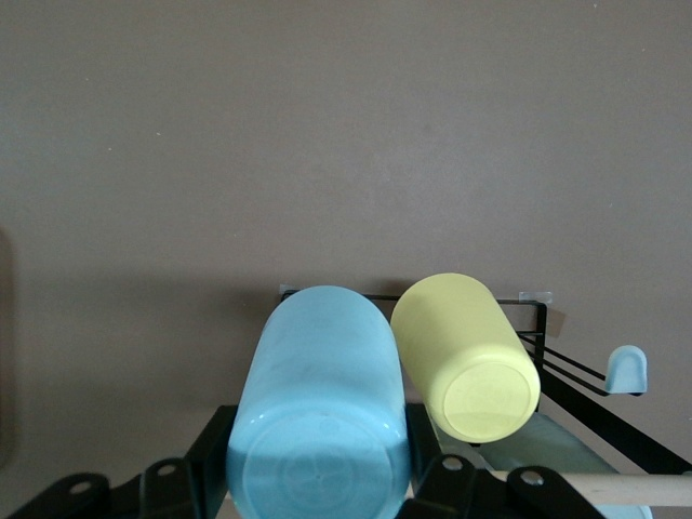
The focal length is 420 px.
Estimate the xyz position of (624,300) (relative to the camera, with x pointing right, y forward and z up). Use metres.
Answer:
(0.254, 0.384, -0.033)

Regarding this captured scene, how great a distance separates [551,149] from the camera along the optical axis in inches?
14.37

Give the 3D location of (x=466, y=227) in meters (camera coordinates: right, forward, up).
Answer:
(0.102, 0.366, 0.032)

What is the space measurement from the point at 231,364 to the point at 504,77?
339mm

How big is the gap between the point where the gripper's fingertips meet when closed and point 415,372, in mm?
87

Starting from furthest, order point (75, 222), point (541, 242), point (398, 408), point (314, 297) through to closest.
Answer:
point (541, 242) > point (75, 222) > point (314, 297) > point (398, 408)

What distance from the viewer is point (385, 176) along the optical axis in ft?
1.167

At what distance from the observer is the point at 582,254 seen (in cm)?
37.7

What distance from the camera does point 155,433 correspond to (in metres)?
0.359

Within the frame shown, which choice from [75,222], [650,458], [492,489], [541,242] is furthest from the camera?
[541,242]

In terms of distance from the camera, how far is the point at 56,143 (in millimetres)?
332

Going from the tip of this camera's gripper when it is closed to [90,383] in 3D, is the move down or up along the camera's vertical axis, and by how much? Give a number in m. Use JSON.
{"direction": "down", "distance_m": 0.038}

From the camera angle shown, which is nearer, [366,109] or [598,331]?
[366,109]

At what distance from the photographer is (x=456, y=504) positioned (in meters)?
0.092

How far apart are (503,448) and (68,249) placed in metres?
0.357

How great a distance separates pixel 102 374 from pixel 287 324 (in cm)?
26.0

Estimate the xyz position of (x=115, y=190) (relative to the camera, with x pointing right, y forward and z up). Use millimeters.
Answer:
(-191, 339, 60)

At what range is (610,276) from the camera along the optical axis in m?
0.381

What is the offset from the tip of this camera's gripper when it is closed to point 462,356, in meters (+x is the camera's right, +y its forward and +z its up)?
(0.067, 0.045, 0.016)

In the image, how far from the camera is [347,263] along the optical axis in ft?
1.182

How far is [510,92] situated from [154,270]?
1.108 ft

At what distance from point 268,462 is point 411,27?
346 mm

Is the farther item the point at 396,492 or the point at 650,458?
the point at 650,458

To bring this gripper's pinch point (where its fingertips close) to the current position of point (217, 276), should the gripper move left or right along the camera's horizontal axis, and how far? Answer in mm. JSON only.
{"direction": "left", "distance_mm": 100}

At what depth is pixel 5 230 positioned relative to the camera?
33.5cm

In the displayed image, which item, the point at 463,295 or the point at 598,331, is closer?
the point at 463,295

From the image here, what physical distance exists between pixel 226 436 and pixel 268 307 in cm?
22.2
